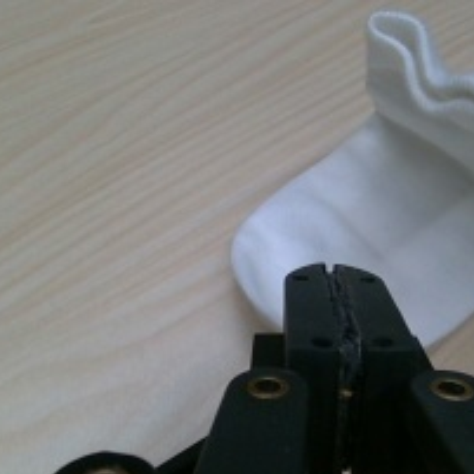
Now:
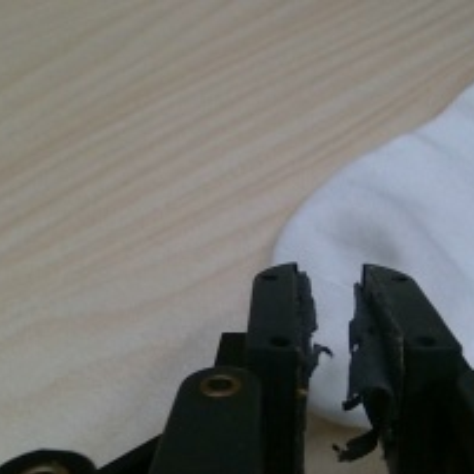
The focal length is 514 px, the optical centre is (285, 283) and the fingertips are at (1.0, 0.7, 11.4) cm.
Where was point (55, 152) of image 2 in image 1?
[45, 221]
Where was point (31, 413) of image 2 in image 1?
[28, 446]
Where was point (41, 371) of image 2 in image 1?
[35, 409]
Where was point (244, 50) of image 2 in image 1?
[206, 123]
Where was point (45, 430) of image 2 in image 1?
[39, 458]
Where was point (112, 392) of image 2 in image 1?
[93, 426]
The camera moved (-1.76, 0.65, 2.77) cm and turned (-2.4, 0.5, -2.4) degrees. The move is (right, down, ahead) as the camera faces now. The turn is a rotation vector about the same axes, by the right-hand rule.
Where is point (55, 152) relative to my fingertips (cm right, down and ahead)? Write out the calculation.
In image 1: (45, 221)
Lens distortion: small
Corrected for the turn = (45, 221) rotated by (2.4, -0.5, 2.4) degrees = (41, 189)
Shift in y = 189 − 152 = 37 px
Pixels from centre = 189 − 283 = -94 px
Depth = (focal length × move down − pixels from centre × move ahead) / shift = (514 × 0.65 − (-94) × 2.77) / 37 = (334.1 − (-260.38)) / 37 = 594.48 / 37 = 16.1 cm
Right of the camera = (x − centre x) × depth / focal length = (55 − 285) × 16.1 / 514 = -7.2 cm
Down from the camera = (y − centre y) × depth / focal length = (152 − 283) × 16.1 / 514 = -4.1 cm
From the fingertips = (right, down, depth) − fingertips = (-7.2, -4.1, 16.1) − (1.0, 0.7, 11.4) = (-8.2, -4.8, 4.7) cm
Is that point where the fingertips would close? no
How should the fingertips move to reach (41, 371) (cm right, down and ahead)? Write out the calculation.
In image 1: (35, 409)
Lens distortion: small
Corrected for the turn = (35, 409) rotated by (2.4, -0.5, 2.4) degrees = (27, 376)
Shift in x = 27 − 41 = -14 px
Pixels from centre = 27 − 285 = -258 px
Depth = (focal length × move right − pixels from centre × move ahead) / shift = (514 × (-1.76) − (-258) × 2.77) / (-14) = (-904.64 − (-714.66)) / (-14) = -189.98 / (-14) = 13.6 cm
Right of the camera = (x − centre x) × depth / focal length = (41 − 285) × 13.6 / 514 = -6.5 cm
Down from the camera = (y − centre y) × depth / focal length = (371 − 283) × 13.6 / 514 = 2.3 cm
From the fingertips = (right, down, depth) − fingertips = (-6.5, 2.3, 13.6) − (1.0, 0.7, 11.4) = (-7.5, 1.6, 2.2) cm
Is that point where the fingertips would close? no
